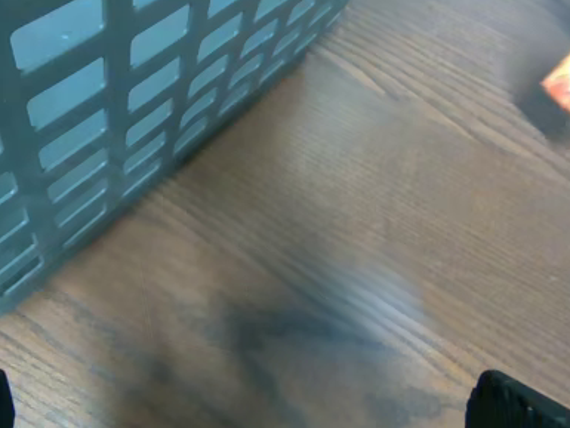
Estimate depth: the surface at [39, 236]. Measure in mm. A rough figure will do. 181 millimetres
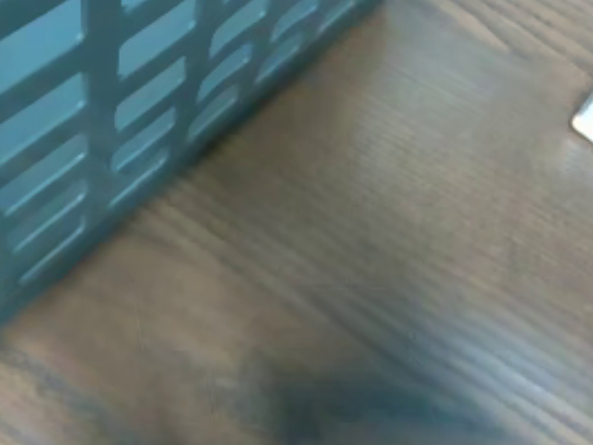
Estimate depth: the surface at [454, 270]. Measure in mm. A rough figure will do. 292 millimetres
